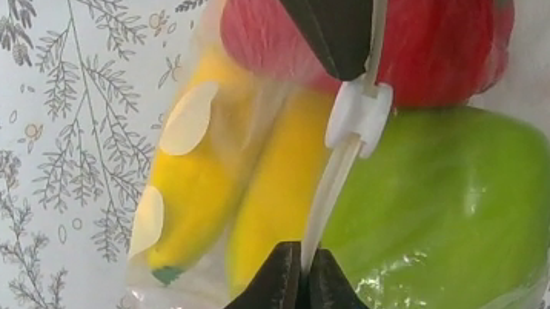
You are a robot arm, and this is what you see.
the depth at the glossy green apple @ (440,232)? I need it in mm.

181 millimeters

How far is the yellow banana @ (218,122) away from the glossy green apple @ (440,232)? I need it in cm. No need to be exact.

8 centimeters

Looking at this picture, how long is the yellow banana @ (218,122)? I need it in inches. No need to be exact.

3 inches

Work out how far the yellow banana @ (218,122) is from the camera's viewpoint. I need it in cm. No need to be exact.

19 centimeters

